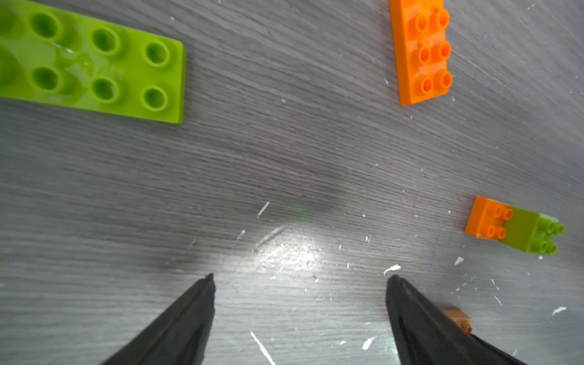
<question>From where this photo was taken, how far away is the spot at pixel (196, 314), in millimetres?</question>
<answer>81 mm</answer>
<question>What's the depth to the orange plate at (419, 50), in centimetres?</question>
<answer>12 cm</answer>
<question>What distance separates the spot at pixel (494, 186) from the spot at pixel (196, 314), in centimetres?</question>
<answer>24 cm</answer>
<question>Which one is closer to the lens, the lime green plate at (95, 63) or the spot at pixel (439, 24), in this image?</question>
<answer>the lime green plate at (95, 63)</answer>
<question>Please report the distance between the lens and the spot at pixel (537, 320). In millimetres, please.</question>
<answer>253 mm</answer>
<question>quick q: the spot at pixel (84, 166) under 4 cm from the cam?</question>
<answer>no</answer>
